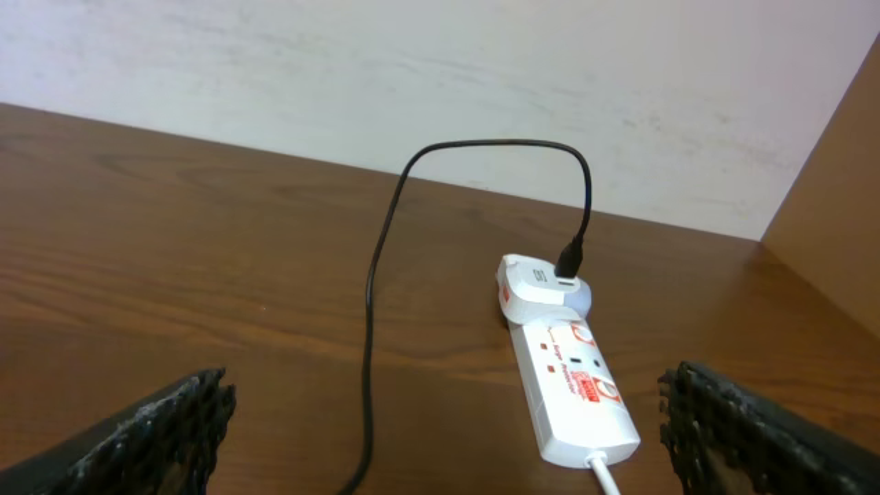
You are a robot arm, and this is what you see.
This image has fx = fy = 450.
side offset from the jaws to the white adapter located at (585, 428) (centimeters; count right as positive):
9
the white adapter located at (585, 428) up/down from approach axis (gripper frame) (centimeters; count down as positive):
14
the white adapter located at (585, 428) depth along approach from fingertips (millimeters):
130
